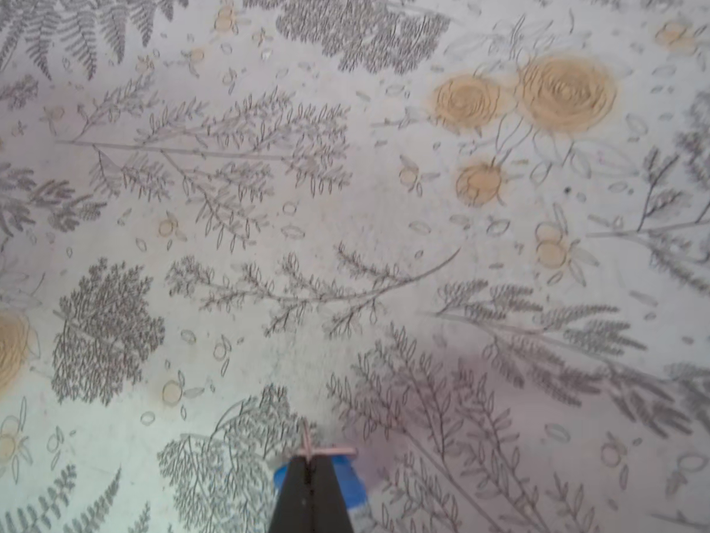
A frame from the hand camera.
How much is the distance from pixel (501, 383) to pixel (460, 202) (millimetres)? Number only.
69
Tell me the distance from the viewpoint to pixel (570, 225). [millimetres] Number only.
168
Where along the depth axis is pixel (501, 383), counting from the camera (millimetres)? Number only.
154
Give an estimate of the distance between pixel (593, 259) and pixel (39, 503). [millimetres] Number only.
241
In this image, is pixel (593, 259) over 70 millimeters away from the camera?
Yes.
